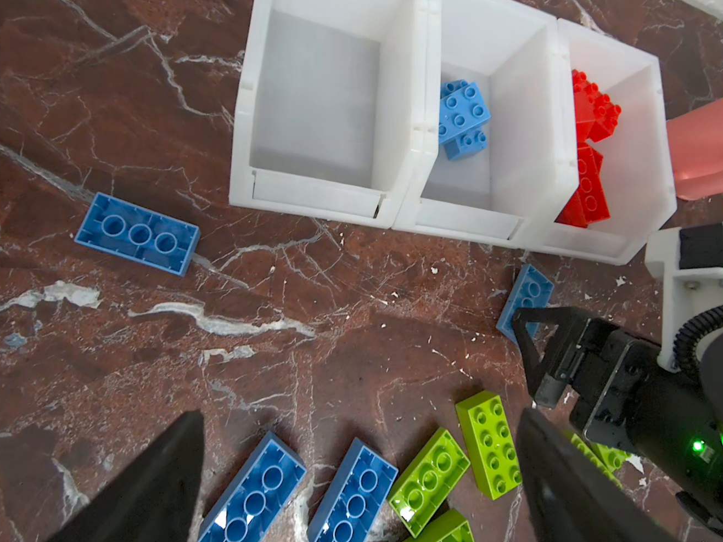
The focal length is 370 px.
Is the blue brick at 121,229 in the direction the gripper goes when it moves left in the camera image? Yes.
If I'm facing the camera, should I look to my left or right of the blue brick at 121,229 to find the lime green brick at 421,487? Left.
